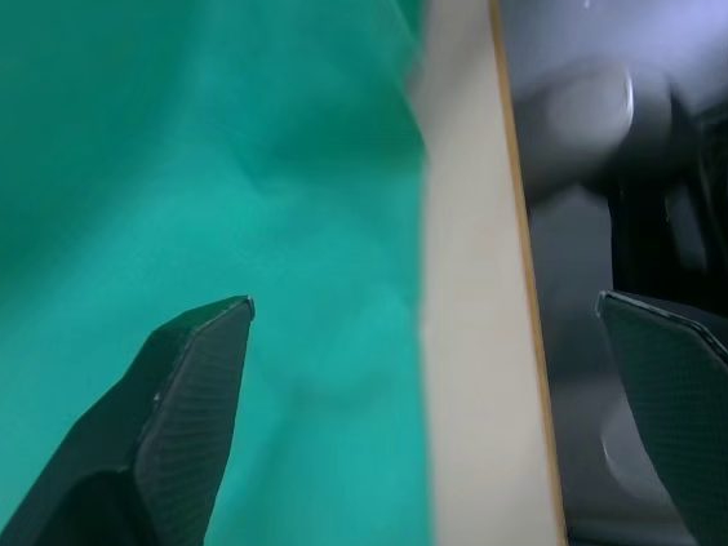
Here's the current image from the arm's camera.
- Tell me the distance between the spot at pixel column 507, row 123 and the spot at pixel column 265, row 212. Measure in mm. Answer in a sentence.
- The real-world distance between the spot at pixel column 507, row 123 and the spot at pixel column 265, row 212 is approximately 113 millimeters.
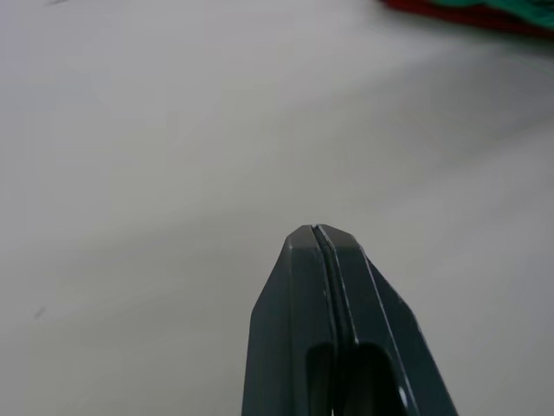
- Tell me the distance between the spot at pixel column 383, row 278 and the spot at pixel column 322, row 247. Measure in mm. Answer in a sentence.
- The real-world distance between the spot at pixel column 383, row 278 and the spot at pixel column 322, row 247 is approximately 14 millimeters.
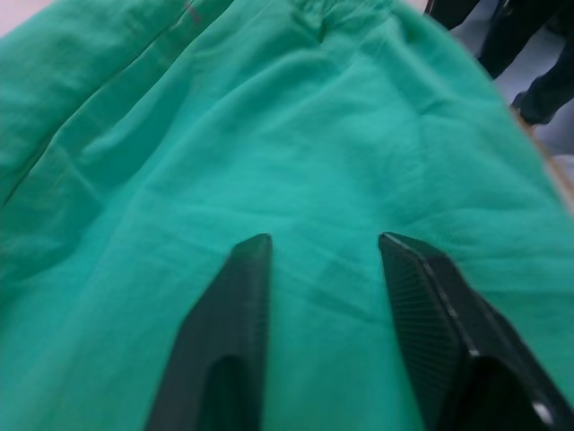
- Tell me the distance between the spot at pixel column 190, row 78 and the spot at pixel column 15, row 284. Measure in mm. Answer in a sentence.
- The real-world distance between the spot at pixel column 190, row 78 and the spot at pixel column 15, row 284 is approximately 92 millimeters.
